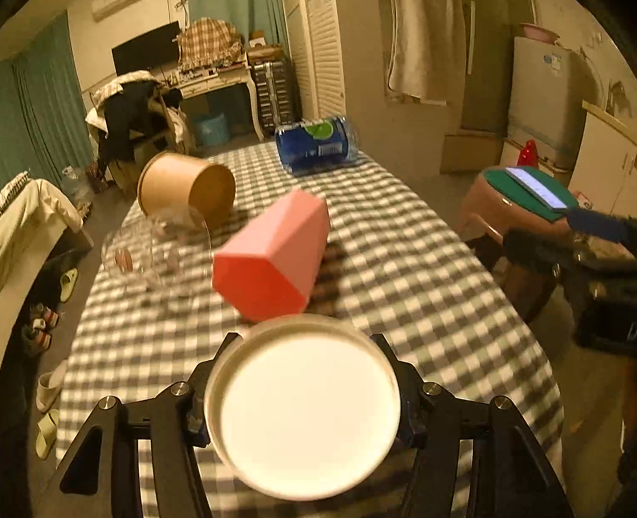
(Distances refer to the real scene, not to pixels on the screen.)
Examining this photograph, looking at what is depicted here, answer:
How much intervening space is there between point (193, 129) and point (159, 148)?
417 mm

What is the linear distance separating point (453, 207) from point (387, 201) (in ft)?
3.571

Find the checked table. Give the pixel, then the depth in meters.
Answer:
[418,287], 0.184 meters

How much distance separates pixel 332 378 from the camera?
70 millimetres

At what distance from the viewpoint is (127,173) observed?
56.42 inches

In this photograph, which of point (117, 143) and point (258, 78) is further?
point (258, 78)

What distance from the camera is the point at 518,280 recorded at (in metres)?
0.396

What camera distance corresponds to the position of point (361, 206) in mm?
271

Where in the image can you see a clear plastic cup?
(157,249)

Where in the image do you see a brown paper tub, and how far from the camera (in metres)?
(186, 190), 0.217 metres

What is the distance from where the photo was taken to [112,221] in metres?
1.401

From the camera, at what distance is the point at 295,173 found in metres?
0.349

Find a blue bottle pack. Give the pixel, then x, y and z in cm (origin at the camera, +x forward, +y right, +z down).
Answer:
[317, 145], at (32.7, 0.0, -15.2)

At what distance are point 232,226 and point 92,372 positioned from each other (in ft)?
0.673

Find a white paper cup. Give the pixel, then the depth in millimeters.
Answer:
(302, 408), 64 millimeters

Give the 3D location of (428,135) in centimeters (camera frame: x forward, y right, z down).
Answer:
(124.3, 62.0, -69.2)

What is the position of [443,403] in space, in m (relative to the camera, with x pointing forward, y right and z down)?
(0.066, 0.040, 0.044)

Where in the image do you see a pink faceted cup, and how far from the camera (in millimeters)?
[273,257], 136 millimeters

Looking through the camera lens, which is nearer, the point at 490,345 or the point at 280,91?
the point at 490,345

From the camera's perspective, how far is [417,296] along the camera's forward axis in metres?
0.179

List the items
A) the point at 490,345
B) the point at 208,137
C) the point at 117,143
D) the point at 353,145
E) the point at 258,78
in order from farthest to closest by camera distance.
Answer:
the point at 208,137 → the point at 258,78 → the point at 117,143 → the point at 353,145 → the point at 490,345

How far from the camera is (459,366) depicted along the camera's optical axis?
0.137 m

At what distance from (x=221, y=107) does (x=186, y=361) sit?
8.555ft
